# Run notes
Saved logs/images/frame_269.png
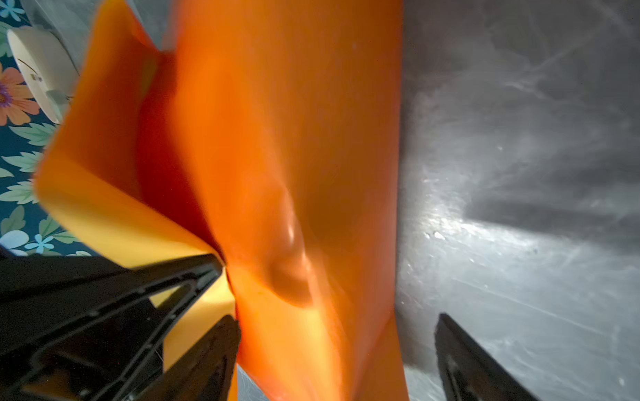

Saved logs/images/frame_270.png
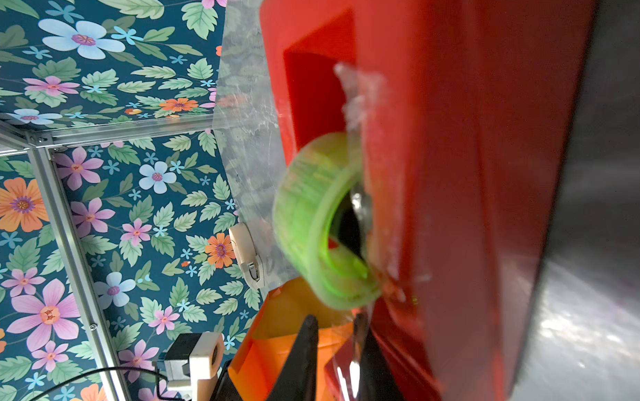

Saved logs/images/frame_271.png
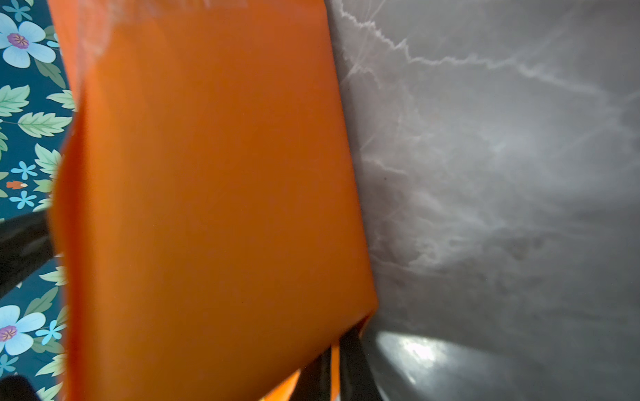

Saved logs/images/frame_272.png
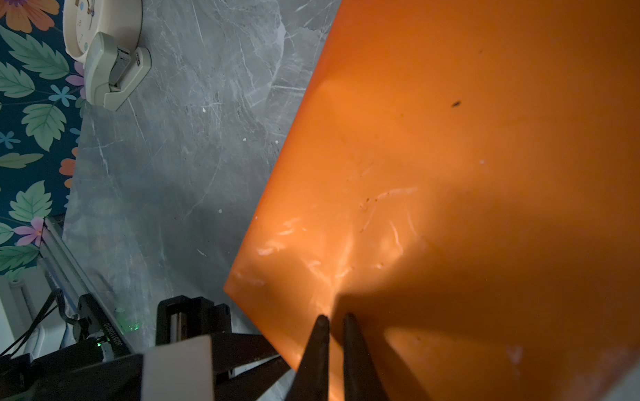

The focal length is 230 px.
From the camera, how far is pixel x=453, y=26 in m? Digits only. 0.072
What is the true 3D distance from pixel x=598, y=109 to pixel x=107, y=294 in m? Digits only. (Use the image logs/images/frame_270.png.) 0.925
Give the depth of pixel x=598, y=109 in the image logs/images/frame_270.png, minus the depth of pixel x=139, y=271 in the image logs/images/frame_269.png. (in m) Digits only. -0.052
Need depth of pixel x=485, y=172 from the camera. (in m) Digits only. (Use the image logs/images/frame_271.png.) 0.063
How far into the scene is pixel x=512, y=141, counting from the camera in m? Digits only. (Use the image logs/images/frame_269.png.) 0.097
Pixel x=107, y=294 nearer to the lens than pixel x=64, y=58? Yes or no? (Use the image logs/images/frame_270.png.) No
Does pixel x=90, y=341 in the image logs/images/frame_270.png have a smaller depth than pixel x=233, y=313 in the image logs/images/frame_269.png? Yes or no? No
